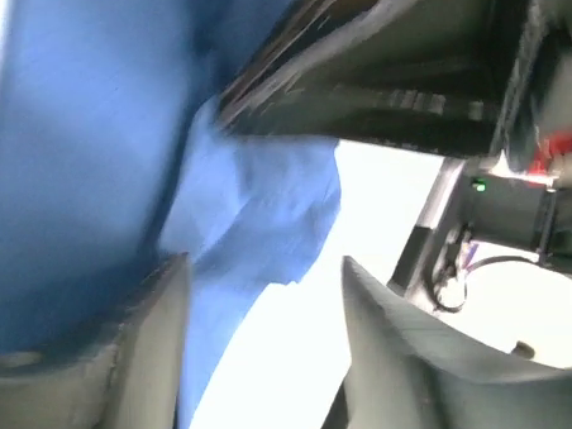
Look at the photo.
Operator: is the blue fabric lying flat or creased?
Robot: Creased, with visible folds
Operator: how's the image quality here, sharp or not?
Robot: It's quite blurry, and the white areas look overexposed.
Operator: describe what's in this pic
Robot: A blurry, tilted close-up of blue fabric and a dark object over a bright white surface, with gripper fingers at the bottom edge and cables and dark equipment on the right.
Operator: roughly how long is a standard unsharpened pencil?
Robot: A standard new pencil is about 19 cm long.
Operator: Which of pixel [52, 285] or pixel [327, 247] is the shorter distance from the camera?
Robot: pixel [52, 285]
